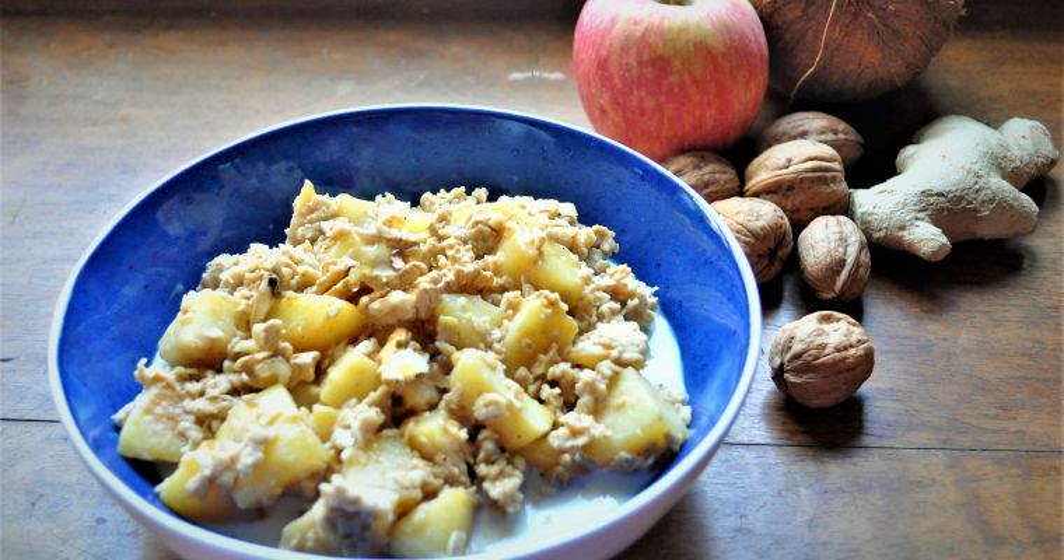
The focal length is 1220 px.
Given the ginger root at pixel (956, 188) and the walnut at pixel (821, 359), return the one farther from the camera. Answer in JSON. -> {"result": "ginger root"}
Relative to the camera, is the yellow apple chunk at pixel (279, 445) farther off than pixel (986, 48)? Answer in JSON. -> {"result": false}
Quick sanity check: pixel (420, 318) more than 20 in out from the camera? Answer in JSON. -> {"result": false}
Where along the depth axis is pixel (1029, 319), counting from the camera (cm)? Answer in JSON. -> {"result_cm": 45.2}
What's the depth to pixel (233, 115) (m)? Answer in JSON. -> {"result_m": 0.562}
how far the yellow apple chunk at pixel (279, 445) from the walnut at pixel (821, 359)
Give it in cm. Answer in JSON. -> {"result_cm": 18.2}
